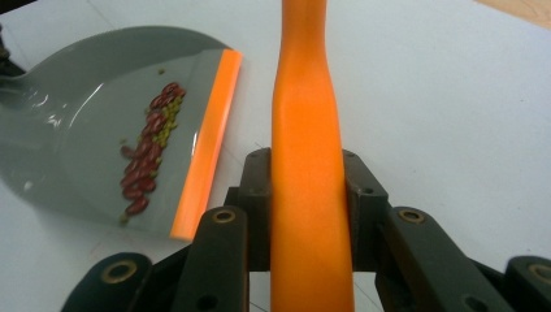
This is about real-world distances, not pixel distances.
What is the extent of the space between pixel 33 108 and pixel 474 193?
335 millimetres

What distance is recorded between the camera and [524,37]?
261mm

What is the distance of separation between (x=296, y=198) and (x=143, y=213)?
0.511 ft

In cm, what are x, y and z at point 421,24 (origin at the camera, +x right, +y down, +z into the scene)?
(14.7, -13.2, 28.2)

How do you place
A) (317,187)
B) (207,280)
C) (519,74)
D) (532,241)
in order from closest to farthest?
(207,280) < (317,187) < (532,241) < (519,74)

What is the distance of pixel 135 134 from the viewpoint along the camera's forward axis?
23.6 centimetres

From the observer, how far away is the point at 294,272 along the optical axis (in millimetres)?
73

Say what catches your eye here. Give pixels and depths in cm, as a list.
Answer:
- orange brush handle (306, 161): 8.8 cm

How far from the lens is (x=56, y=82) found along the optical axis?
232mm

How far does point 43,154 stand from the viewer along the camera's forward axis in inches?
8.71

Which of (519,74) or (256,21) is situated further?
(256,21)

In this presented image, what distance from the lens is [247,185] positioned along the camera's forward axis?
8.2 centimetres

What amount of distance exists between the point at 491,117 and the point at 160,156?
259 mm

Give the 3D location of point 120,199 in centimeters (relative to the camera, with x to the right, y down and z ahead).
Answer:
(-11.4, 3.2, 20.6)

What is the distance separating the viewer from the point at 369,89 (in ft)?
0.797

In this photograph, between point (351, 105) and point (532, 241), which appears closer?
point (532, 241)

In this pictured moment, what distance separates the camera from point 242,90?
0.829 feet

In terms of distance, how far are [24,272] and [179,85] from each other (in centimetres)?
17.4
